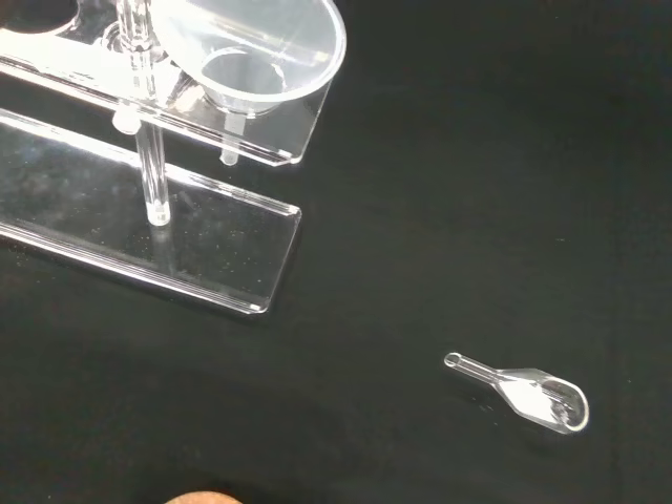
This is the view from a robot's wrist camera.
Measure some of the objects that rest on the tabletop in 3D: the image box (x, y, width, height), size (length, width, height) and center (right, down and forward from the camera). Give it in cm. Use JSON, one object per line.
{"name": "clear plastic scoop", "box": [444, 353, 145, 82], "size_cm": [10.3, 3.1, 2.2], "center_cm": [13.0, 9.9, 46.1]}

